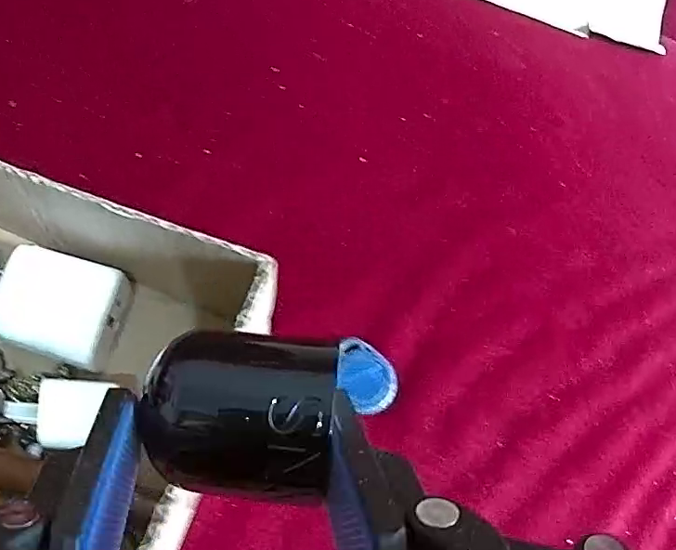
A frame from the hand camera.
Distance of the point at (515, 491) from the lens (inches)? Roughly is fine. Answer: 9 inches
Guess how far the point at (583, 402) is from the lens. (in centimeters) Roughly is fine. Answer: 24 centimeters
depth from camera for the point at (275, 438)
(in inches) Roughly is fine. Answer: 4 inches
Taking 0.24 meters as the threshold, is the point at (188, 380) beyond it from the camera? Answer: no
